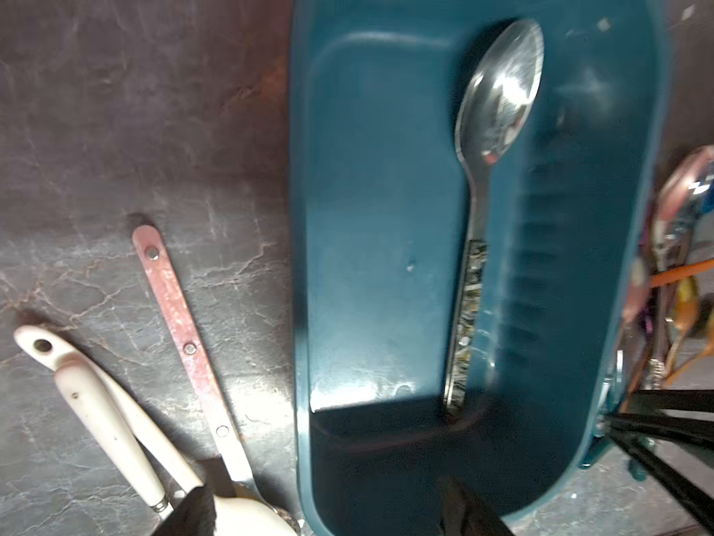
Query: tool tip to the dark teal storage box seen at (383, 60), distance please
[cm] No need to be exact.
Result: 18
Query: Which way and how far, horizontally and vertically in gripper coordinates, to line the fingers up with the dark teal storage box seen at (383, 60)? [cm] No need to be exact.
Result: right: 3; up: 11
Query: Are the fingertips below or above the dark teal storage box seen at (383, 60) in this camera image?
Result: below
